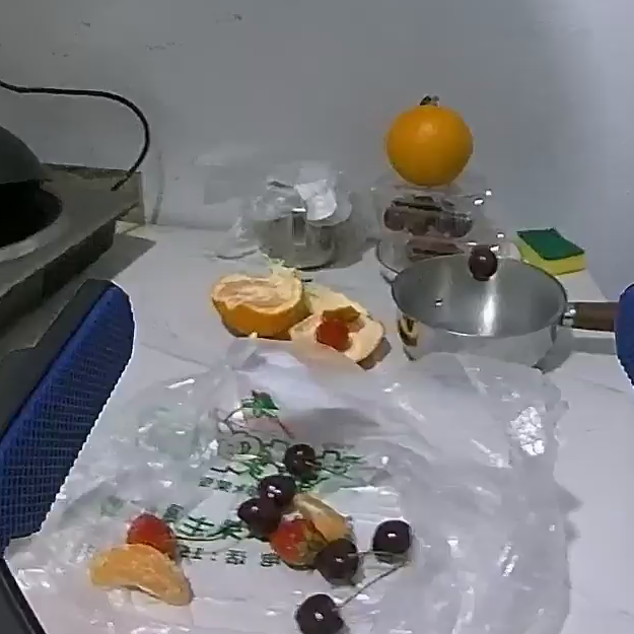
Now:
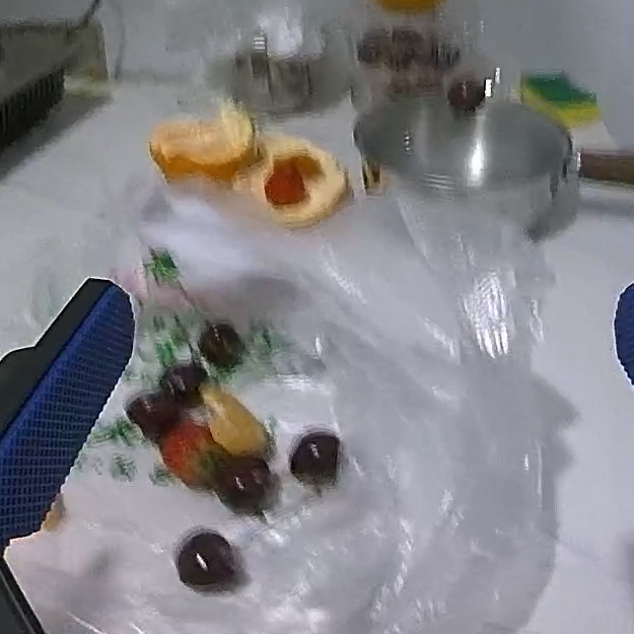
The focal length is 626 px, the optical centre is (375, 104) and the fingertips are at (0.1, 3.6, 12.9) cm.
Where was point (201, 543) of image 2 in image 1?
[315, 602]
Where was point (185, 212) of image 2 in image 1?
[274, 361]
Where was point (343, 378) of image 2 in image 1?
[406, 484]
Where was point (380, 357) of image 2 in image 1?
[436, 468]
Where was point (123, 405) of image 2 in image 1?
[232, 509]
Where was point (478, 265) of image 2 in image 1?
[521, 398]
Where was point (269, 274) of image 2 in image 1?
[344, 410]
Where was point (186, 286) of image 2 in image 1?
[281, 419]
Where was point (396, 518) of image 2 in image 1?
[462, 573]
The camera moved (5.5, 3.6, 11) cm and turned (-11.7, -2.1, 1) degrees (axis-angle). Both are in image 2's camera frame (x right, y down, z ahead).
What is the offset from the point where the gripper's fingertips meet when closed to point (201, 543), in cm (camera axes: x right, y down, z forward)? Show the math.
Match in image 1: (315, 602)
Lens distortion: too large to triangulate
Depth by eye ~ 20.2 cm
Right of the camera ~ -7.1 cm
Down from the camera ~ 17.9 cm
Offset = (right, down, depth) - fingertips = (-7.1, 17.9, 20.2) - (0.1, 3.6, 12.9) = (-7.2, 14.3, 7.3) cm
Would the fingertips close on that exact spot? no
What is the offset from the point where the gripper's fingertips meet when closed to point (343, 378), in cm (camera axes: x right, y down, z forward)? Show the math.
Match in image 1: (406, 484)
Lens distortion: too large to triangulate
Depth by eye ~ 31.3 cm
Right of the camera ~ -1.7 cm
Down from the camera ~ 14.7 cm
Offset = (right, down, depth) - fingertips = (-1.7, 14.7, 31.3) - (0.1, 3.6, 12.9) = (-1.8, 11.1, 18.4) cm
Would the fingertips close on that exact spot? no
